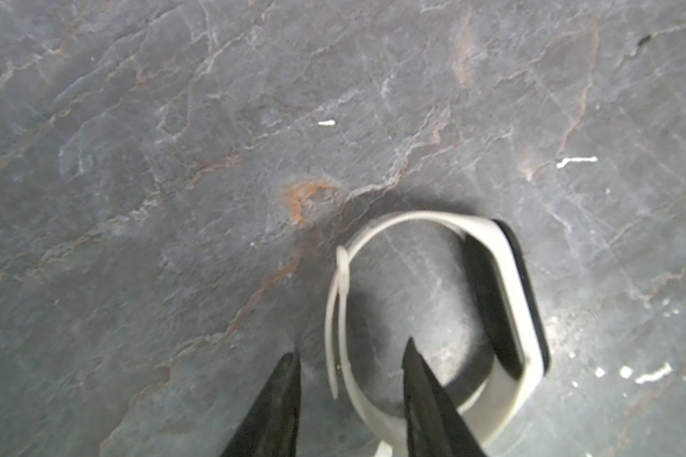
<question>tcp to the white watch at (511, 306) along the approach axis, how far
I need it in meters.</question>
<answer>0.007 m</answer>
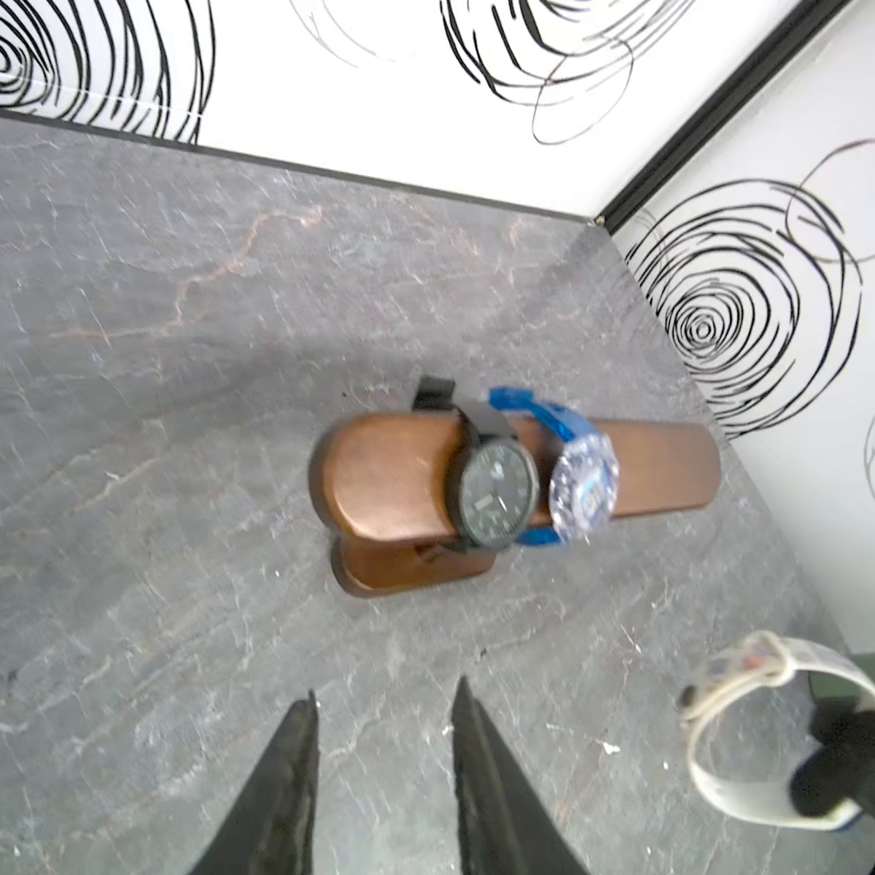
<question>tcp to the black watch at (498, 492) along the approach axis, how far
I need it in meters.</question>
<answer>0.099 m</answer>
